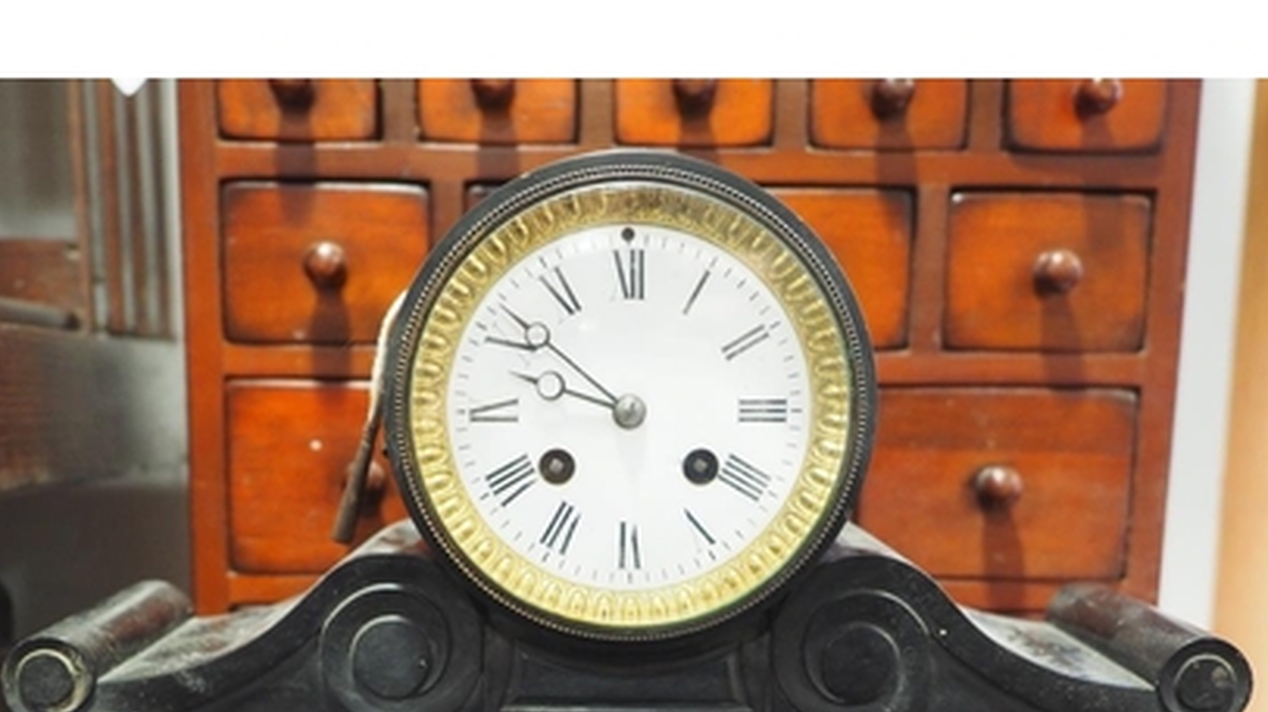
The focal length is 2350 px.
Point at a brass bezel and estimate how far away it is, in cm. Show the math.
Location: (788, 519)
Edges: (401, 413), (863, 401)
Span in the image = √((863 − 401)² + (413 − 401)²) = 462 px
Actual span ≈ 13.9 cm
Distance = focal length × actual span / span in the image = 2350 × 13.9 / 462 = 70.7 cm
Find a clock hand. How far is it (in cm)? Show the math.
Location: (551, 348)
Edges: (504, 310), (616, 407)
Span in the image = √((616 − 504)² + (407 − 310)²) = 148 px
Actual span ≈ 4.4 cm
Distance = focal length × actual span / span in the image = 2350 × 4.4 / 148 = 69.9 cm
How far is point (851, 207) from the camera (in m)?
0.877
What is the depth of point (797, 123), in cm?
87.1
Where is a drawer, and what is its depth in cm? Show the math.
Location: (1004, 482)
Edges: (869, 476), (1129, 485)
Span in the image = √((1129 − 869)² + (485 − 476)²) = 260 px
Actual span ≈ 9.9 cm
Distance = focal length × actual span / span in the image = 2350 × 9.9 / 260 = 89.5 cm
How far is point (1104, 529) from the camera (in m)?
0.905
